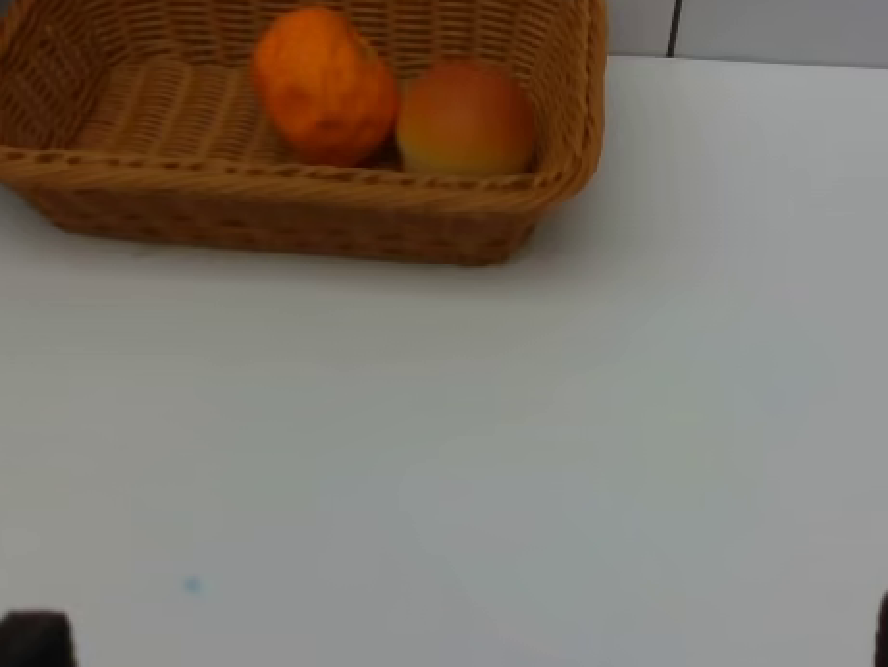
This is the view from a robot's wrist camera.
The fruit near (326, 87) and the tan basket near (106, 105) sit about 5.5 in from each other.
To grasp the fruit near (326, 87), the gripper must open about 2.8 in.
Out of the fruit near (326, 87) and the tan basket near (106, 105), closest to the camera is the fruit.
